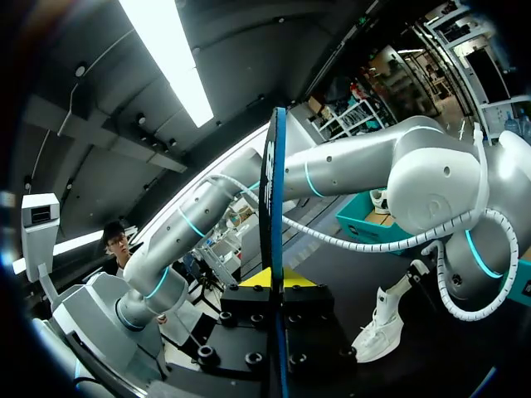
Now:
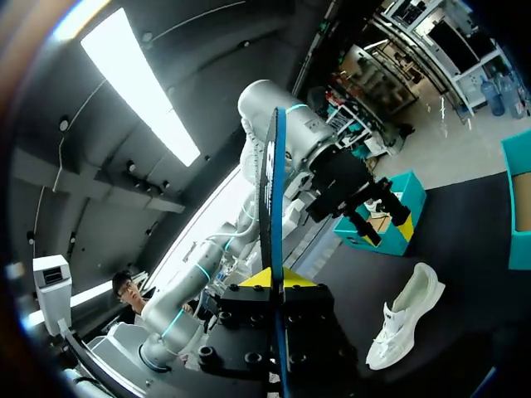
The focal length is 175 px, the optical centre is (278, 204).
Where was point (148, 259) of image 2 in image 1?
[141, 214]
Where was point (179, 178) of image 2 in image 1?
[187, 138]
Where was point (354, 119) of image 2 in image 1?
[373, 116]
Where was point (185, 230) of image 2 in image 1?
[183, 191]
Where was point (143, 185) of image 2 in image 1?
[149, 139]
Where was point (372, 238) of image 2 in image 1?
moved
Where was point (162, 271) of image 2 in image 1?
[152, 228]
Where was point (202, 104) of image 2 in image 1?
[224, 69]
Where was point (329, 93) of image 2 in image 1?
[354, 85]
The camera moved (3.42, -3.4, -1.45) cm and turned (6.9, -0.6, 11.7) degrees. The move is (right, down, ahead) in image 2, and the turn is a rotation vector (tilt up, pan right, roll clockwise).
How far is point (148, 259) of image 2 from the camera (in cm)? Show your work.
In image 1: (141, 214)
Lens distortion: too large to triangulate
Depth: about 421.6 cm
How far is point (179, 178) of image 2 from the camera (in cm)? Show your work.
In image 1: (187, 138)
Lens distortion: too large to triangulate
Depth: about 406.9 cm
